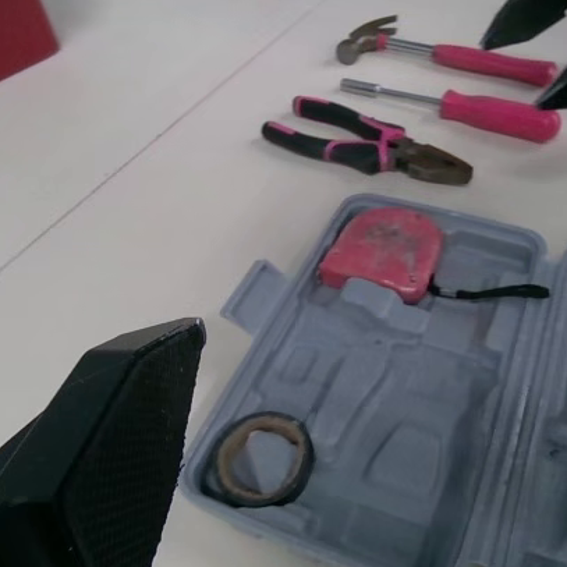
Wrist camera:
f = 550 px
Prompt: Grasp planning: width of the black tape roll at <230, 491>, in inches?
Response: Maybe 1.8 inches.

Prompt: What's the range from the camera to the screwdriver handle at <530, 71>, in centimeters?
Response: About 43.5 centimeters.

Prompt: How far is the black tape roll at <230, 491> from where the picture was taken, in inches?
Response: Around 8.9 inches.

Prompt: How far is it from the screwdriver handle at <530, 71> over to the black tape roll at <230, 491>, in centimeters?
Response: ~38.8 centimeters

